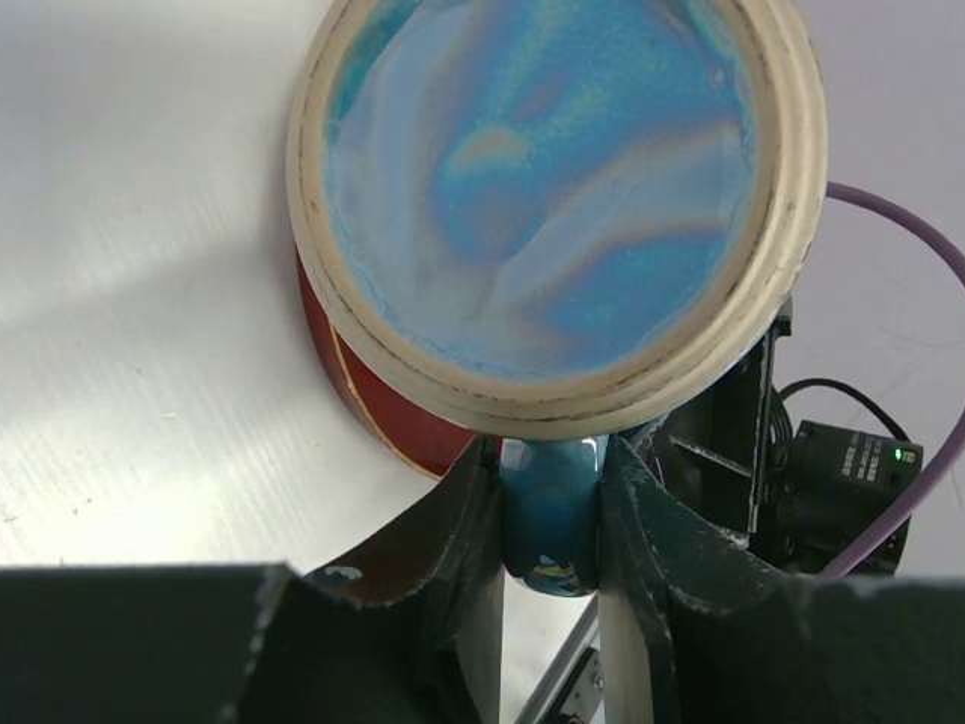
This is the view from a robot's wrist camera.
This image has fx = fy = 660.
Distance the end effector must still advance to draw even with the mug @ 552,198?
0.7 cm
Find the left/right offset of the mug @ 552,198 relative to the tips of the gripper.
Left: 0.1 cm
